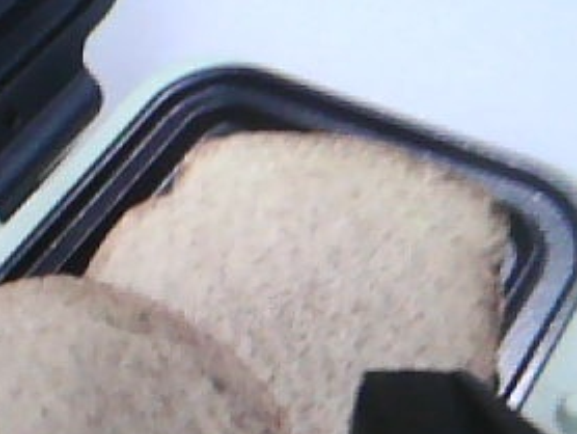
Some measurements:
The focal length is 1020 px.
depth to pixel x=372, y=256:
10.1 in
range pixel x=387, y=304 to pixel x=372, y=256:
0.6 in
distance pixel x=204, y=79 to pixel x=129, y=46:
4.5 in
extra camera distance pixel x=129, y=46 compared to pixel x=241, y=414:
8.5 in
camera-to-pixel x=204, y=79 distance:
12.6 in
greater camera distance (pixel x=387, y=304, pixel x=69, y=158):
Pixel x=69, y=158
